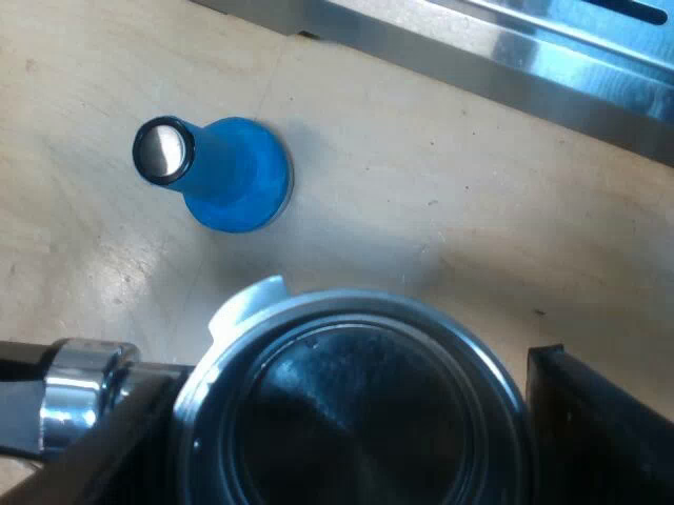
- the camera and the table at (421, 200) less than 11 centimeters apart?
[a] No [b] Yes
- a
- Who's closer to the camera, the spot at pixel (39, 265) or the blue tamper at (226, 174)?
[a] the blue tamper at (226, 174) [b] the spot at pixel (39, 265)
- a
- Find the depth of the spot at pixel (18, 374).
[a] 4 centimeters [b] 7 centimeters [c] 13 centimeters [d] 25 centimeters
- c
- Determine whether the spot at pixel (461, 125) is positioned farther from the camera than the spot at pixel (58, 85).
[a] Yes [b] No
- b
- Determine whether the spot at pixel (549, 394) or the spot at pixel (539, 49) is closer to the camera.
[a] the spot at pixel (539, 49) [b] the spot at pixel (549, 394)
- b
- camera to the spot at pixel (424, 156) distance pls
[a] 27 centimeters [b] 41 centimeters
- a
- how far the blue tamper at (226, 174) from the table at (421, 200)
[a] 8 centimeters [b] 16 centimeters
- a
- In the actual world, the spot at pixel (461, 125) is how far from the spot at pixel (18, 374)?
[a] 40 centimeters [b] 57 centimeters [c] 28 centimeters [d] 20 centimeters
- d
